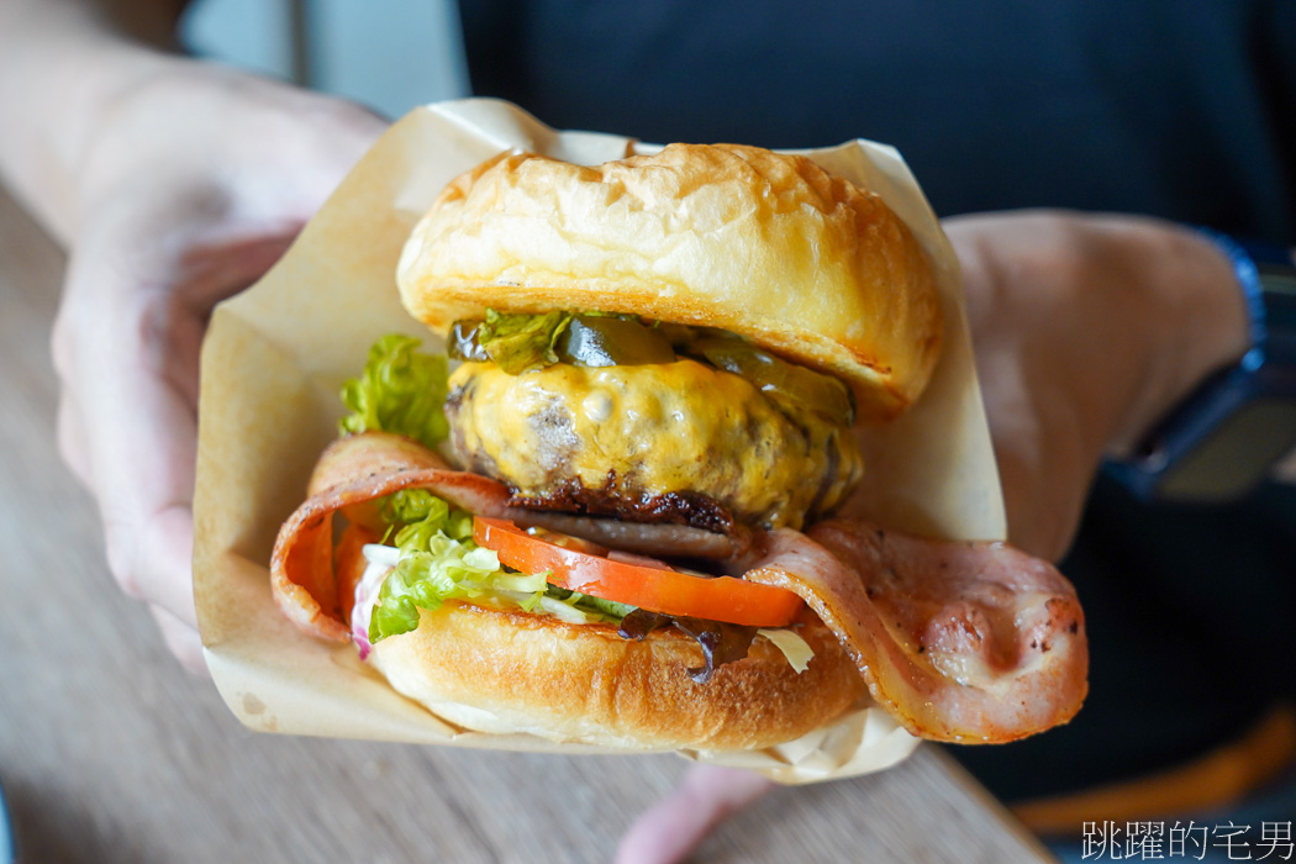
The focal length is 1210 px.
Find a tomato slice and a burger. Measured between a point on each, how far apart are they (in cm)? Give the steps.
Tomato slice: at (637, 578), depth ≈ 23.0 cm
Burger: at (659, 469), depth ≈ 24.0 cm
Gap across the image ≈ 2.1 cm
Depth gap = 24.0 − 23.0 = 1.0 cm
Straight-line distance = √(gap across the image² + depth gap²) = √(2.1² + 1.0²) = 2.3 cm
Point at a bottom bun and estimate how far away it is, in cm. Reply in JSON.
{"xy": [611, 680], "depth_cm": 23.2}
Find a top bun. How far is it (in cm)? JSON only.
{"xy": [690, 257], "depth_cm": 22.5}
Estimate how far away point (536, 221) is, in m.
0.229
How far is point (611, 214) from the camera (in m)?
0.226
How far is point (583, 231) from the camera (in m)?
0.227
